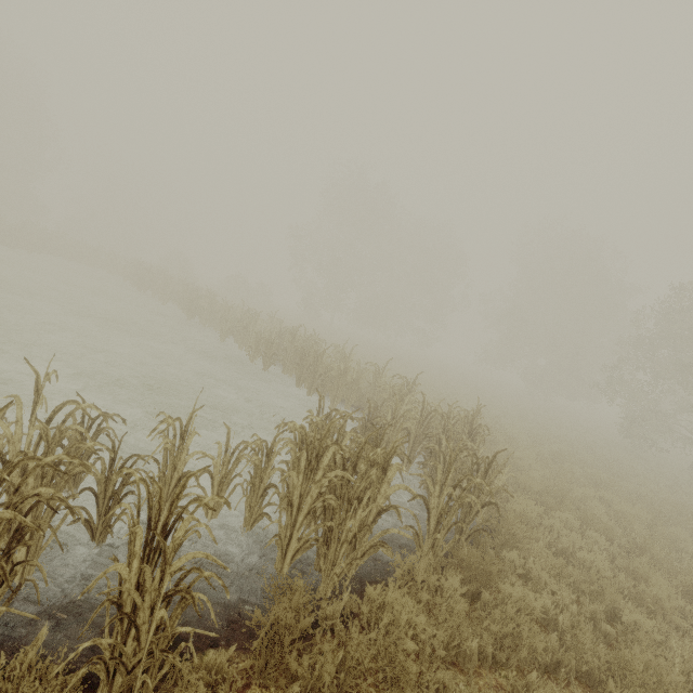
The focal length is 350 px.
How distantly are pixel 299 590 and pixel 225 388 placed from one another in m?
8.07

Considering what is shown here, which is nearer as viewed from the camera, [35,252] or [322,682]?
[322,682]

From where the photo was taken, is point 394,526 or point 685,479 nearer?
point 394,526

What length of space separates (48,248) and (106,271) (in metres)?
4.33

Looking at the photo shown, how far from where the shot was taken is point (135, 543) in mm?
2299

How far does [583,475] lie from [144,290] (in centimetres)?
2594

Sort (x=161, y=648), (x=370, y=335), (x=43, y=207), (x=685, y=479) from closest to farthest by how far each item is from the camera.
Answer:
(x=161, y=648) → (x=685, y=479) → (x=43, y=207) → (x=370, y=335)

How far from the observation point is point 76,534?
3973 millimetres

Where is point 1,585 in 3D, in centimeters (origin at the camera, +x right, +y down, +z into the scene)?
(-250, 173, 251)

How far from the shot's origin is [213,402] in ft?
30.8

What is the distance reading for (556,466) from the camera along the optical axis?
11.7 metres

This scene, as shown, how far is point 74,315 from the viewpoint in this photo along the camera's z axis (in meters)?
13.6

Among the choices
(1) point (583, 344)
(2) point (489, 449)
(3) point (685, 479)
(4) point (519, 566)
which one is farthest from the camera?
(1) point (583, 344)

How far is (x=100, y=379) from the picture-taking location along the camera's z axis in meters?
8.73

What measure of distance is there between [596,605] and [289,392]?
9.23m

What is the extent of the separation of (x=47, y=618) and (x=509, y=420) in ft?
61.7

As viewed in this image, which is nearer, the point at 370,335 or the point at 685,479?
the point at 685,479
